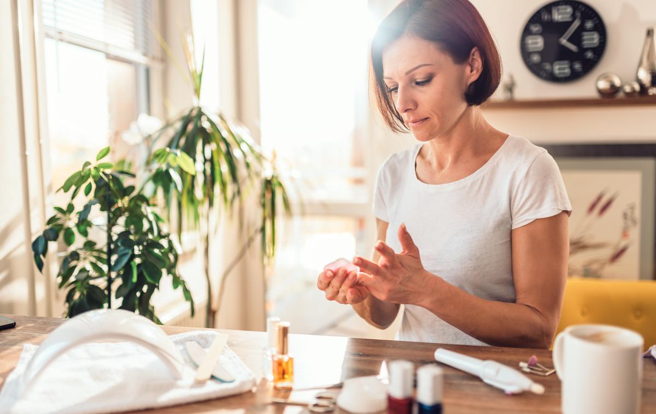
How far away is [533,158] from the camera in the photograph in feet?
3.83

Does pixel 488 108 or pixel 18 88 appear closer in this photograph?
pixel 18 88

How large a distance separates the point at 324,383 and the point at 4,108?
135cm

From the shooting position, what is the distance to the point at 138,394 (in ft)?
2.62

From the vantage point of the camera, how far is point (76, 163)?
2.13 m

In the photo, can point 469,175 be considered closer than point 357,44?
Yes

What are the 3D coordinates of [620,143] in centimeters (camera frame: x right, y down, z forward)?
(144, -31, 273)

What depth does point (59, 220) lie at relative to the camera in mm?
1686

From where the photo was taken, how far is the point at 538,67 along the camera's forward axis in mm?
2801

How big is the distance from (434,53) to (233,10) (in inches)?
86.6

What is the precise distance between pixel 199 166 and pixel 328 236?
1.08m

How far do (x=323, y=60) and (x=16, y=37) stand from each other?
1.72m

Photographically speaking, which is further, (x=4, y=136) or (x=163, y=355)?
(x=4, y=136)

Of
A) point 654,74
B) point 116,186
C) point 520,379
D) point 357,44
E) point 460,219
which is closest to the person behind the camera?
point 520,379

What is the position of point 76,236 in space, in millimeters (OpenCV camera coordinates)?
(-928, 110, 2041)

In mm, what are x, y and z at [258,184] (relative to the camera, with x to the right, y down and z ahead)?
(-395, -126, 3141)

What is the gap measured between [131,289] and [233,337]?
0.70 meters

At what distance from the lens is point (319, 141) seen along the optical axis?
315cm

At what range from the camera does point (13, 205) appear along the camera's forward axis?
166 centimetres

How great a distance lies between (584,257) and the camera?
9.14ft

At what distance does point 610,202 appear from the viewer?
108 inches

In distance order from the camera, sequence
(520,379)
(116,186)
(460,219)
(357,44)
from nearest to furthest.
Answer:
(520,379) → (460,219) → (116,186) → (357,44)

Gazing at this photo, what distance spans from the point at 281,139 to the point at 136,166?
92 cm
